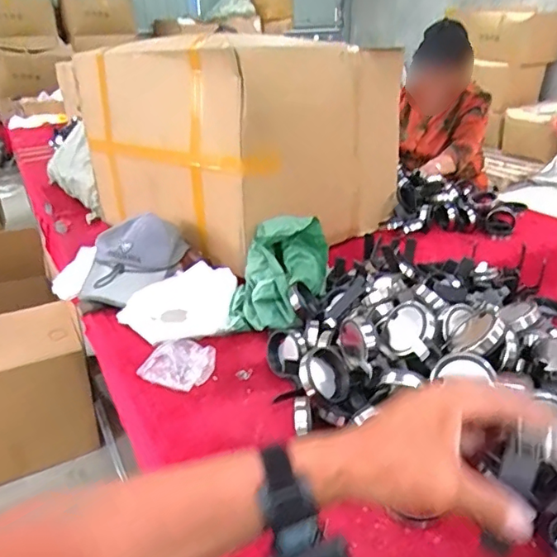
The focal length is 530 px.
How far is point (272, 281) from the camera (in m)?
0.896
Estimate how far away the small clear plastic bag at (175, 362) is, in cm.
80.2
